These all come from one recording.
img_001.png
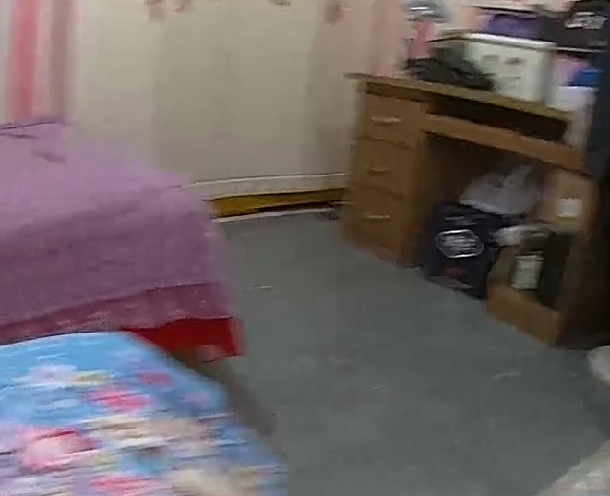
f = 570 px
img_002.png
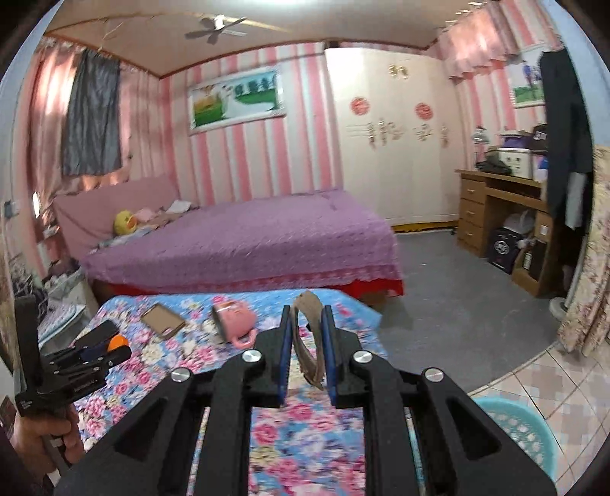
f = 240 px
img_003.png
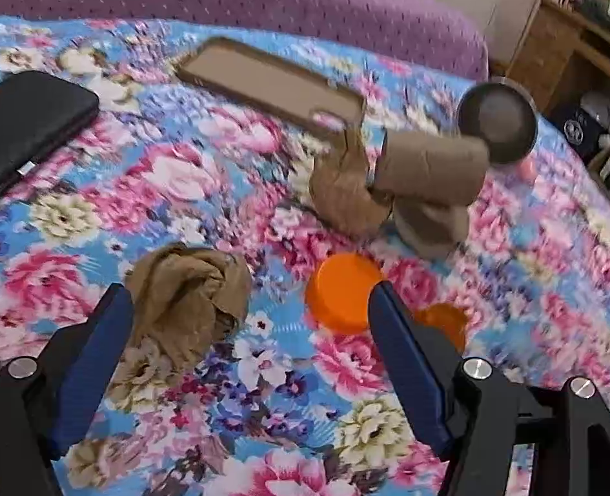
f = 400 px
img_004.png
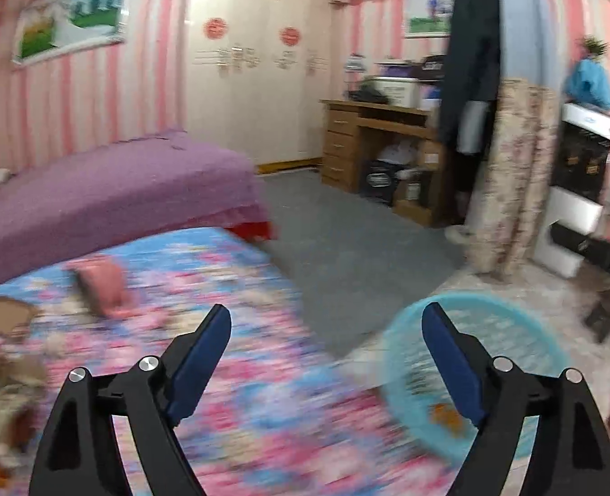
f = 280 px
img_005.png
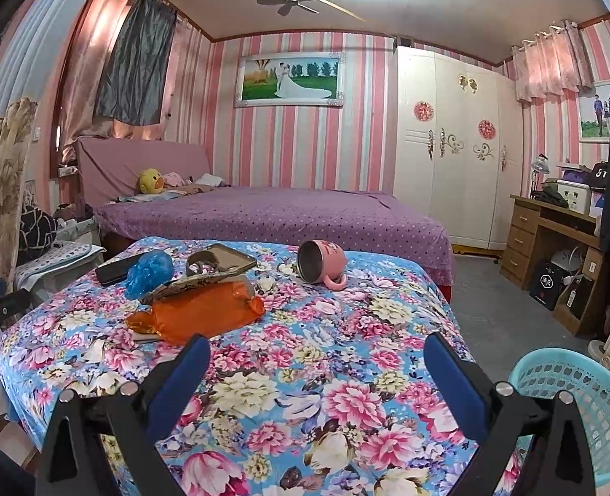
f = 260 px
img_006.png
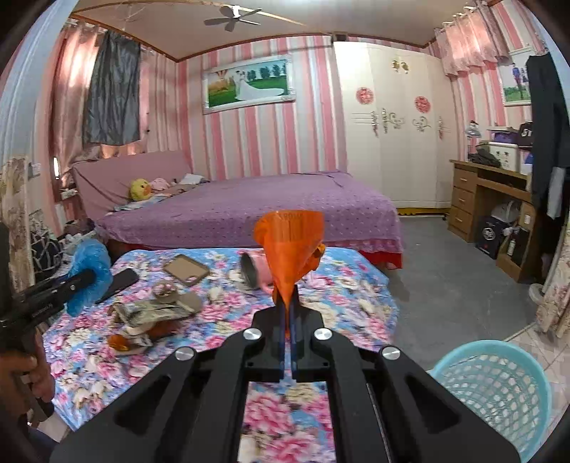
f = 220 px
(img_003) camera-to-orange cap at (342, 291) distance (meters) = 0.18
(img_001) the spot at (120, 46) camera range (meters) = 2.19
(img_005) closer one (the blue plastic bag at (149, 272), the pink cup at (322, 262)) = blue plastic bag
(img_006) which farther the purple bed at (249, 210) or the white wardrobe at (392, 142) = white wardrobe
